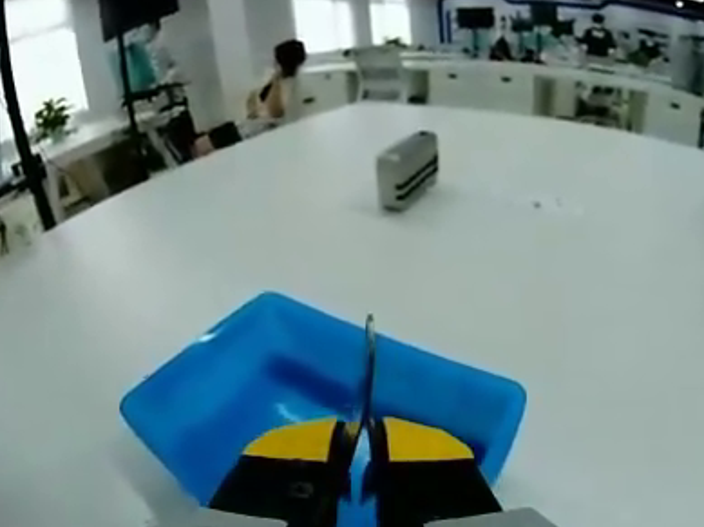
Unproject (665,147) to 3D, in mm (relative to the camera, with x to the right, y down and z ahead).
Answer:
(701, -243, 613)

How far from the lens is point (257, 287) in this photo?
1.108 ft

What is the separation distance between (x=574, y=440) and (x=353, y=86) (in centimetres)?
315.9

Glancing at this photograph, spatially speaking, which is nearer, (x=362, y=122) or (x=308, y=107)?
(x=362, y=122)

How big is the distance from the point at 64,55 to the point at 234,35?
1.916m

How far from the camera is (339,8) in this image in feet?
16.254

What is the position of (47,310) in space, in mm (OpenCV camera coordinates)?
(-335, 59, 323)

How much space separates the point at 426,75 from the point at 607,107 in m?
2.393

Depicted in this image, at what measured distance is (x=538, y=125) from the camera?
0.768m

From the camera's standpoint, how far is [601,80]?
6.847ft

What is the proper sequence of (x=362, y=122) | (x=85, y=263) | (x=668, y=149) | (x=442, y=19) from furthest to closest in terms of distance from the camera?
1. (x=442, y=19)
2. (x=362, y=122)
3. (x=668, y=149)
4. (x=85, y=263)

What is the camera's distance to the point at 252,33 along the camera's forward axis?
10.694 ft

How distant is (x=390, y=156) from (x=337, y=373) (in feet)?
0.880

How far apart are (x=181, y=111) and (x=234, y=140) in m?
0.393

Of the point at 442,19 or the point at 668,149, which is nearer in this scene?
the point at 668,149

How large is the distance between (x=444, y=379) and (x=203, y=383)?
134 mm

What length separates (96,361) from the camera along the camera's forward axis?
0.858ft

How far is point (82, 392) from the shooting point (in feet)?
0.760

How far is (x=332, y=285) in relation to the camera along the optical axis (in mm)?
331

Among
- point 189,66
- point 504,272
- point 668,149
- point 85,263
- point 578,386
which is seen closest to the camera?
point 578,386

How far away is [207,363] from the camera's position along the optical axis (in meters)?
0.206

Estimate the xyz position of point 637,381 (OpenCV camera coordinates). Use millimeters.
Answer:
(189, 83, 195)
